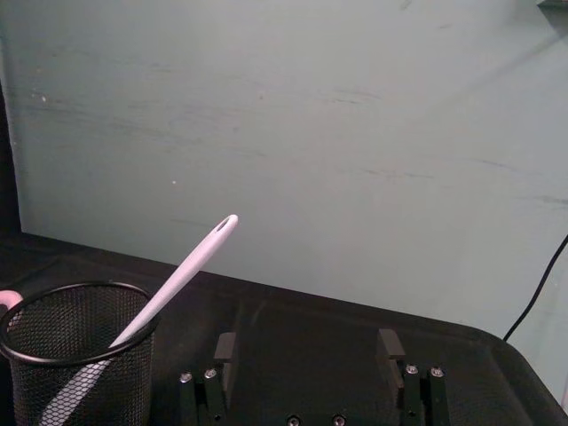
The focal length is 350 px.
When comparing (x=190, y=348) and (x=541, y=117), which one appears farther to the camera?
(x=541, y=117)

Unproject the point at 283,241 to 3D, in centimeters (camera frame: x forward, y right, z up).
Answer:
(82.0, 0.0, -6.5)

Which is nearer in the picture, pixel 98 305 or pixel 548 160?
pixel 98 305

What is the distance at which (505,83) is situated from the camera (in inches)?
26.06

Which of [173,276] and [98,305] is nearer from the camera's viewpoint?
[173,276]

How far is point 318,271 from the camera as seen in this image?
2.725 feet

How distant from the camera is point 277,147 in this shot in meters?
0.757

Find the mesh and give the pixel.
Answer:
[89, 390]

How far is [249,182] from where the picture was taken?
31.05 inches

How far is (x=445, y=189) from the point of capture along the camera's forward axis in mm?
735

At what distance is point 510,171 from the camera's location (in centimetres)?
70.8

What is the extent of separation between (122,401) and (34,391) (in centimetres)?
4.9

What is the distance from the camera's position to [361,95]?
70.3 cm

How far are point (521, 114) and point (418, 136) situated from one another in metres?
0.194

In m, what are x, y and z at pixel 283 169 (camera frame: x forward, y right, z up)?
(0.770, 0.000, 0.097)

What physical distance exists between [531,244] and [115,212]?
0.957 m

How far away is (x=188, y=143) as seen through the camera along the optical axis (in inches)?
30.83

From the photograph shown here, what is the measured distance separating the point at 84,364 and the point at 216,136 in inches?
25.02
